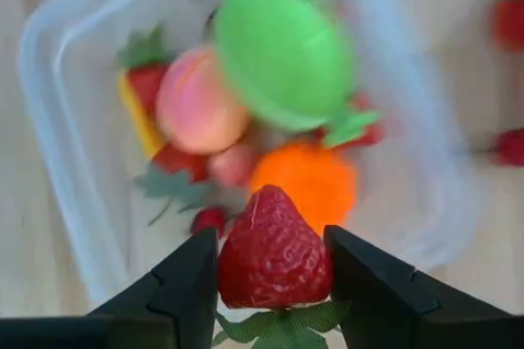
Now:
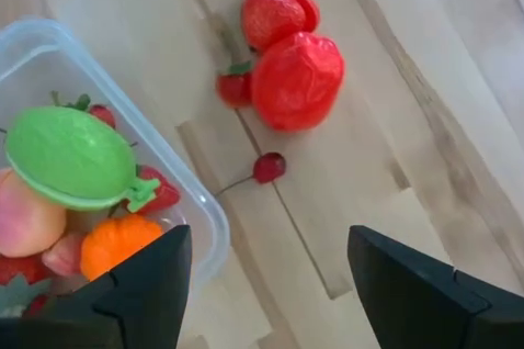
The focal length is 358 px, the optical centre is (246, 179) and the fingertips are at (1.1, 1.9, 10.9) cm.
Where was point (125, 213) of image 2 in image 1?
[314, 145]
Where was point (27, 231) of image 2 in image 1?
[208, 125]
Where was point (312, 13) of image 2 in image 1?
out of view
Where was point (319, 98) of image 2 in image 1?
out of view
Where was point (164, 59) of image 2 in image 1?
out of view
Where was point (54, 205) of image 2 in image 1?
[240, 107]
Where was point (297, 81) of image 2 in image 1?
out of view
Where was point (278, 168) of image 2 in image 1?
out of view
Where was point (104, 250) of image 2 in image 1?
[283, 175]
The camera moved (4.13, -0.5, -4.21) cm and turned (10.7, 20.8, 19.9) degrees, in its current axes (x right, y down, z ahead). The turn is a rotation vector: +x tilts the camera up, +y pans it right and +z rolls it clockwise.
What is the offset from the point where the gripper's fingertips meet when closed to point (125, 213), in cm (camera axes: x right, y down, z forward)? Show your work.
Match in image 1: (314, 145)
Lens distortion: small
Corrected for the turn = (314, 145) rotated by (-10.7, -20.8, -19.9) degrees = (181, 213)
Parallax in x = 181 - 125 = 56 px
Pixels from centre = 181 - 246 = -65 px
Depth = (focal length · move right - pixels from centre · move ahead) / parallax = (358 · 4.13 - (-65) · (-4.21)) / 56 = (1478.54 - 273.65) / 56 = 1204.89 / 56 = 21.5 cm
Right of the camera = (x - centre x) · depth / focal length = (125 - 246) · 21.5 / 358 = -7.3 cm
Down from the camera = (y - centre y) · depth / focal length = (213 - 179) · 21.5 / 358 = 2.0 cm
From the fingertips = (right, down, depth) - fingertips = (-7.3, 2.0, 21.5) - (1.1, 1.9, 10.9) = (-8.4, 0.1, 10.6) cm
Between the fingers? no
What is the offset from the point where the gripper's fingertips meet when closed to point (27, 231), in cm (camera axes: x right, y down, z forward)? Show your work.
Match in image 1: (208, 125)
Lens distortion: small
Corrected for the turn = (208, 125) rotated by (-10.7, -20.8, -19.9) degrees = (61, 232)
Parallax in x = 61 - 27 = 34 px
Pixels from centre = 61 - 246 = -185 px
Depth = (focal length · move right - pixels from centre · move ahead) / parallax = (358 · 4.13 - (-185) · (-4.21)) / 34 = (1478.54 - 778.85) / 34 = 699.69 / 34 = 20.6 cm
Right of the camera = (x - centre x) · depth / focal length = (27 - 246) · 20.6 / 358 = -12.6 cm
Down from the camera = (y - centre y) · depth / focal length = (231 - 179) · 20.6 / 358 = 3.0 cm
From the fingertips = (right, down, depth) - fingertips = (-12.6, 3.0, 20.6) - (1.1, 1.9, 10.9) = (-13.7, 1.1, 9.7) cm
Between the fingers? no
